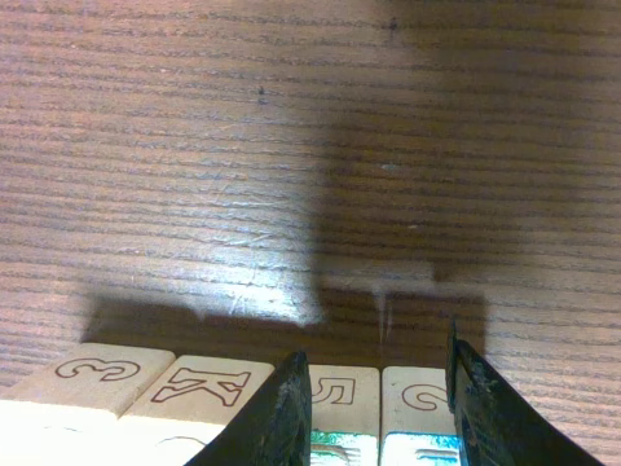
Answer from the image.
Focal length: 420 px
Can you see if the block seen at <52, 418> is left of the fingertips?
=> yep
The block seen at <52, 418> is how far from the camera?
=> 9.7cm, roughly.
